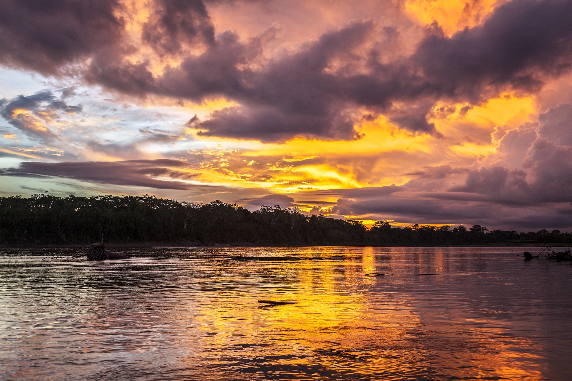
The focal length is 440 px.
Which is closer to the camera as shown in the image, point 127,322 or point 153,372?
point 153,372

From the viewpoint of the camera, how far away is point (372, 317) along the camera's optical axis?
19.0 meters

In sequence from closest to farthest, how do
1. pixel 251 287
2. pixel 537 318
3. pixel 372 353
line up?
pixel 372 353 → pixel 537 318 → pixel 251 287

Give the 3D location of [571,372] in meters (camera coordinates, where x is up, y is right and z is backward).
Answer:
(-4.60, 7.20, -11.08)

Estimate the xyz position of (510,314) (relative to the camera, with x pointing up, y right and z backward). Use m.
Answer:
(-5.69, 10.32, -20.17)

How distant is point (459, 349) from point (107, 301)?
18146 millimetres

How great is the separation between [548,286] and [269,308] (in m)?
23.6

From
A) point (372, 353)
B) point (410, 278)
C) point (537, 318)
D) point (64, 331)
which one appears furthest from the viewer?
point (410, 278)

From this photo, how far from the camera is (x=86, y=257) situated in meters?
75.8

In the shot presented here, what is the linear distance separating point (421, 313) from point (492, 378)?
9573mm

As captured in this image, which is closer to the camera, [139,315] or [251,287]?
[139,315]

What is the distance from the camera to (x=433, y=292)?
29.1 m

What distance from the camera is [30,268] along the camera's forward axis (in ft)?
159

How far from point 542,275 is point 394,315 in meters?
33.3

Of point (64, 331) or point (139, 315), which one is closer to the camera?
point (64, 331)

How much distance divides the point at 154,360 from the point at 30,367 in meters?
3.07

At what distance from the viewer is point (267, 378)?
10.4 m

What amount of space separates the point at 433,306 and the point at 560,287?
1684 cm

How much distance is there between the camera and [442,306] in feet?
73.7

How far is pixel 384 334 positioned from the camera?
15477 mm

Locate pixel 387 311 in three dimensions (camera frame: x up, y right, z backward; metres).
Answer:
(-5.78, 4.86, -21.00)

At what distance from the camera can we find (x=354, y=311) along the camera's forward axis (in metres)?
20.7

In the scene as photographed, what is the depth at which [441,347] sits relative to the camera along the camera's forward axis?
13.5m
